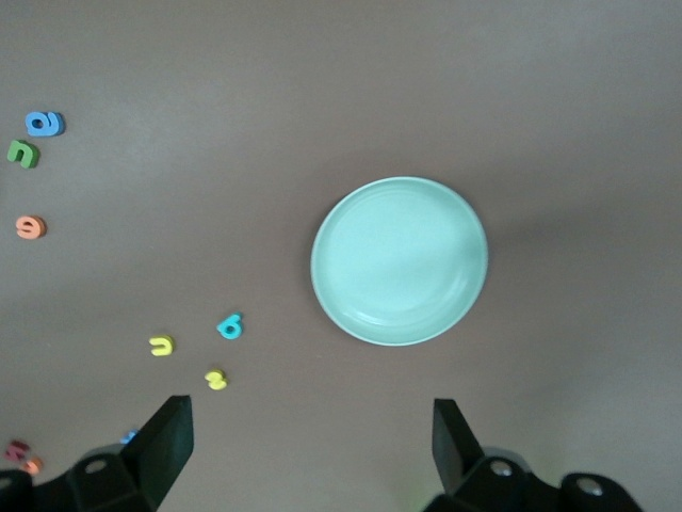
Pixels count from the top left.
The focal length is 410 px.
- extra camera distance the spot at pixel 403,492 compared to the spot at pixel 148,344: 77 mm
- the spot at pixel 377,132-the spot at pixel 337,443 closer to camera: the spot at pixel 377,132
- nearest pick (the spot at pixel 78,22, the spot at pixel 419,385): the spot at pixel 78,22
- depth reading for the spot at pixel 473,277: 479 mm
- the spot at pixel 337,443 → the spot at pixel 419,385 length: 138 mm
